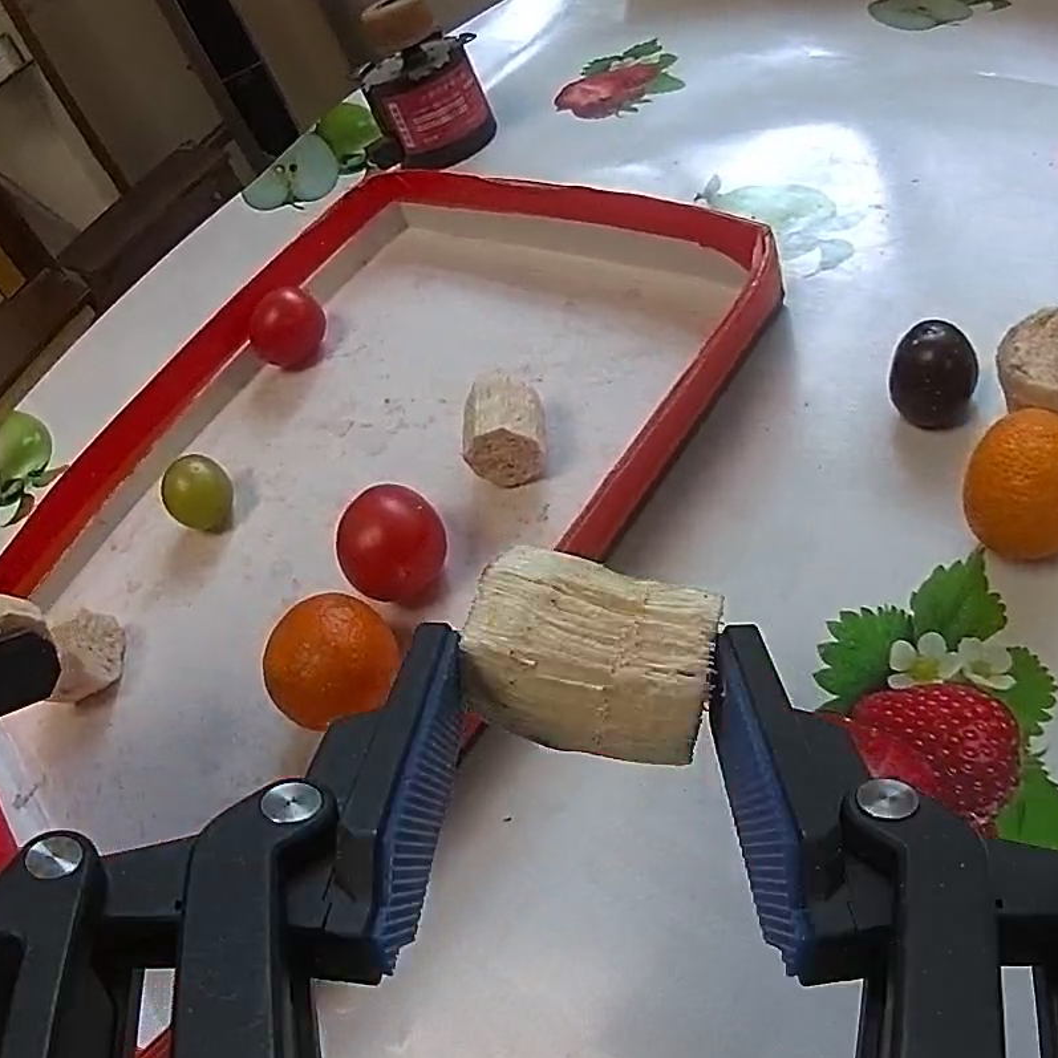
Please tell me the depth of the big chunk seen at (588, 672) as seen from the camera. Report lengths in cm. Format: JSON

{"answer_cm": 11.2}

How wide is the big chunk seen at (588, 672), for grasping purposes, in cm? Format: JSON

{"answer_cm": 3.7}

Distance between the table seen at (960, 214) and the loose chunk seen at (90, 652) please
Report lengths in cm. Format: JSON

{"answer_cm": 34.1}

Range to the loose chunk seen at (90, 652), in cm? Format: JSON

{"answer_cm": 23.0}

